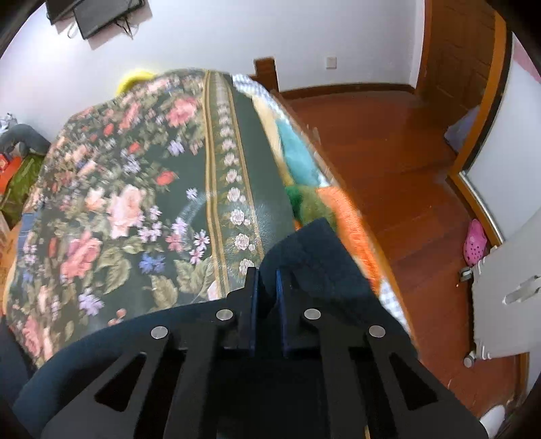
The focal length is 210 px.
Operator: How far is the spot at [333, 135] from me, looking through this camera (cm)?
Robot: 101.5 cm
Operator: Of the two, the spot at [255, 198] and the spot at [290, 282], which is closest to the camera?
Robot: The spot at [290, 282]
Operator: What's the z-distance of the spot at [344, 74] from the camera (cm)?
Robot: 119.5 cm
